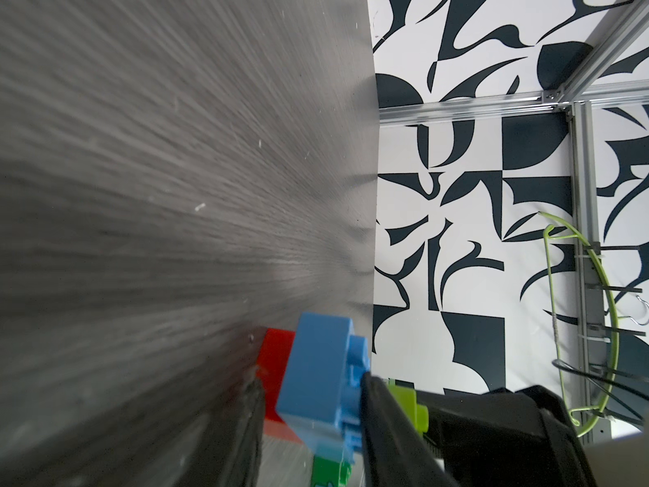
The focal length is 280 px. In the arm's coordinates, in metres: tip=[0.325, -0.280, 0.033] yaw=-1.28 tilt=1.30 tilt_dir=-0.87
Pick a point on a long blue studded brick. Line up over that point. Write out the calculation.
Long blue studded brick: pixel (330, 357)
Going straight down, the gripper lands at: (276, 387)
Offset right in the picture ≈ -0.003 m
Offset up in the picture ≈ 0.014 m
Picture right, in the arm's axes = (cos(yaw), sin(yaw)) = (cos(-1.28), sin(-1.28)) = (0.287, -0.958)
Picture up, in the arm's axes = (-sin(yaw), cos(yaw)) = (0.958, 0.287)
Move = offset right * picture right + offset up * picture up = -0.003 * (0.287, -0.958) + 0.014 * (0.958, 0.287) = (0.013, 0.007) m
Target = tip + move = (0.325, -0.280) + (0.013, 0.007) = (0.338, -0.273) m
Distance to move = sqrt(0.013^2 + 0.007^2) = 0.015 m
Lined up already (within 0.02 m)? 0.015 < 0.02, so yes
